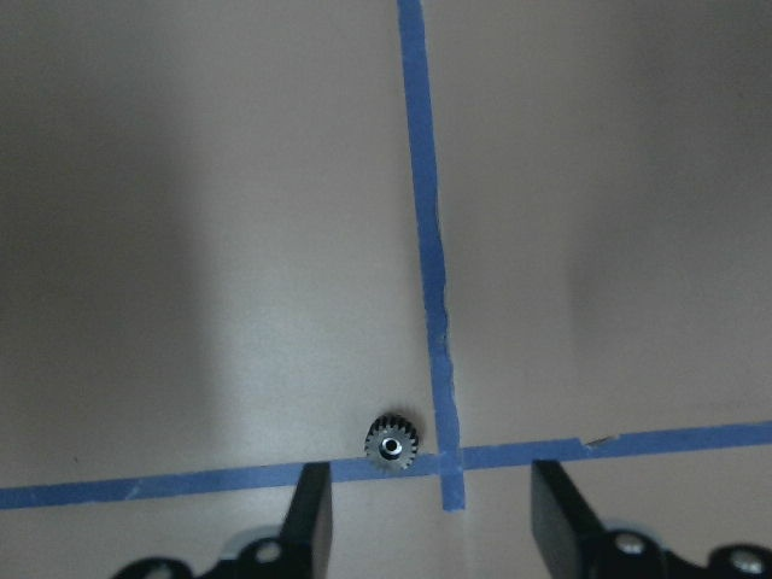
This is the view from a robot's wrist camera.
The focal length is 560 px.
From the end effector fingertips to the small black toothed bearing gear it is 7.2 cm.
